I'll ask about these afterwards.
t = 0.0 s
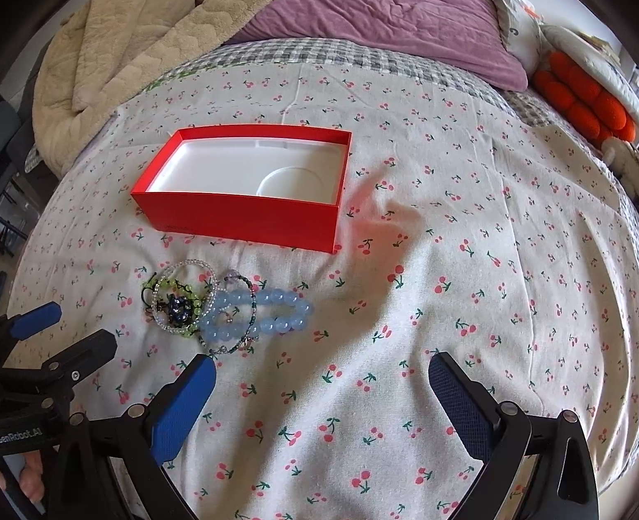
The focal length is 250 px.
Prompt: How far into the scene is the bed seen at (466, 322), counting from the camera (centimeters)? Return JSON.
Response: {"result_cm": 17.0}

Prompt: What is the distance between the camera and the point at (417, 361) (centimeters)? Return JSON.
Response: {"result_cm": 16.2}

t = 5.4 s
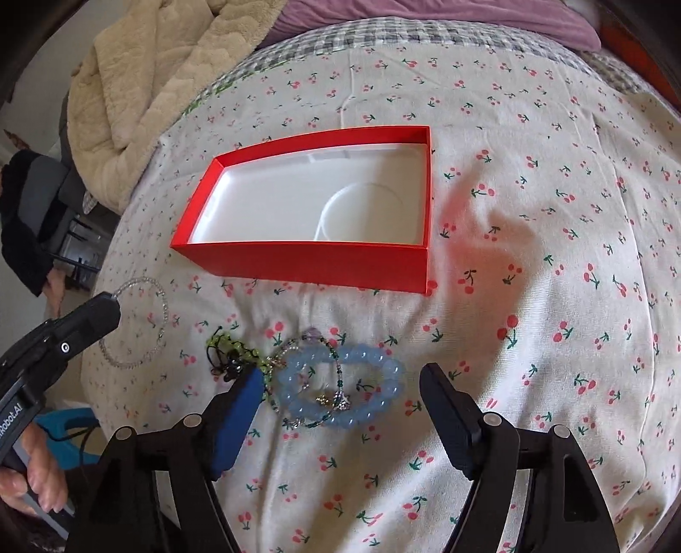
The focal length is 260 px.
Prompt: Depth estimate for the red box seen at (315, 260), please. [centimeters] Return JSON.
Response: {"result_cm": 14.2}

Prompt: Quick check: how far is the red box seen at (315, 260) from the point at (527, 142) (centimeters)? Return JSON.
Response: {"result_cm": 21.5}

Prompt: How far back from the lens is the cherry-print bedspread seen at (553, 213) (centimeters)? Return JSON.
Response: {"result_cm": 13.5}

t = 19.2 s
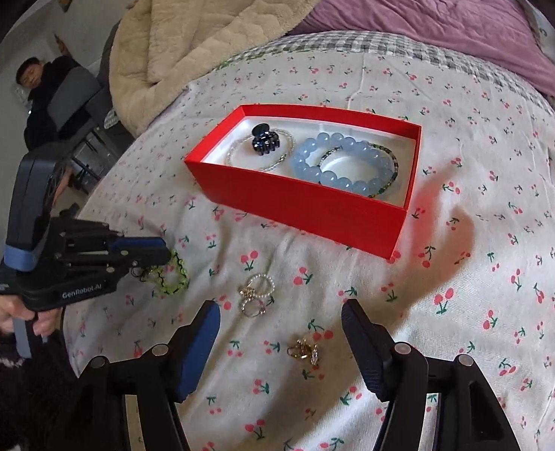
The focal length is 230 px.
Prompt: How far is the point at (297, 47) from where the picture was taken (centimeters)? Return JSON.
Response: {"result_cm": 35.0}

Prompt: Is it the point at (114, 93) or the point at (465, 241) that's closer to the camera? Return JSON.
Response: {"result": "point at (465, 241)"}

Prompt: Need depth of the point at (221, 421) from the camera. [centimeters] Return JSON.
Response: {"result_cm": 11.1}

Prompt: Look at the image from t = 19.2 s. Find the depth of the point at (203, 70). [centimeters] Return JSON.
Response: {"result_cm": 45.5}

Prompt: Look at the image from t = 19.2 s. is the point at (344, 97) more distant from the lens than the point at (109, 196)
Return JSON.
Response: {"result": false}

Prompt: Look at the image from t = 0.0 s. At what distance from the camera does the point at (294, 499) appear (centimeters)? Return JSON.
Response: {"result_cm": 11.3}

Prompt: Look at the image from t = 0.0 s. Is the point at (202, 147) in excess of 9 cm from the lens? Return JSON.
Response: {"result": true}

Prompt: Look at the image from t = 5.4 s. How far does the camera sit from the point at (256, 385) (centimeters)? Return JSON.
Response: {"result_cm": 10.0}

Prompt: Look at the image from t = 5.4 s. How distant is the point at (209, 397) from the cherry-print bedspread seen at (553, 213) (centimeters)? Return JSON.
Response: {"result_cm": 29.7}

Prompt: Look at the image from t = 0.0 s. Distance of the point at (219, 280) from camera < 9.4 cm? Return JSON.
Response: {"result": false}

